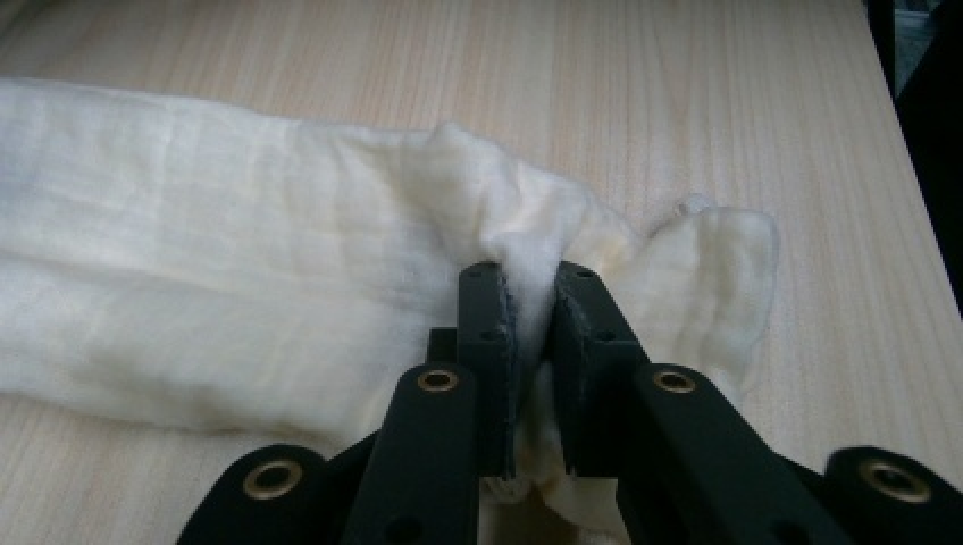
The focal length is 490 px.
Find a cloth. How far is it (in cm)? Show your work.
Position in the image: (239, 244)
Endpoints: (327, 444), (399, 133)
Size in pixels = √((399 - 327)² + (444 - 133)²) = 319 px
True size ≈ 6.8 cm
Depth = focal length × true size / size in pixels = 490 × 6.8 / 319 = 10.4 cm
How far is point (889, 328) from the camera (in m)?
0.12
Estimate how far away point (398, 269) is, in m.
0.10
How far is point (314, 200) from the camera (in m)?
0.11
